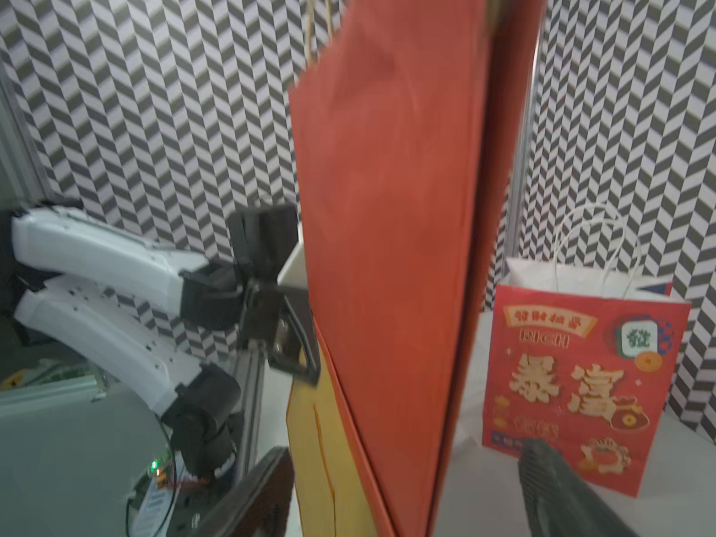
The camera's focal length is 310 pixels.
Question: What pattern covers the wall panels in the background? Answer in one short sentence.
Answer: The panels have a repeating zigzag pattern of dark and light shapes.

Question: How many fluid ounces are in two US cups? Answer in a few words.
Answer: 16 fluid ounces

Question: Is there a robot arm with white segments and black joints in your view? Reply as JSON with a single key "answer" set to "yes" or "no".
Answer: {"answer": "yes"}

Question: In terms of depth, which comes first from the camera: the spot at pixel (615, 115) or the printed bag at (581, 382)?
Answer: the printed bag at (581, 382)

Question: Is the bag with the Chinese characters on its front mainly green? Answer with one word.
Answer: No

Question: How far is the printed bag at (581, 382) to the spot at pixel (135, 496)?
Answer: approximately 61.5 centimeters

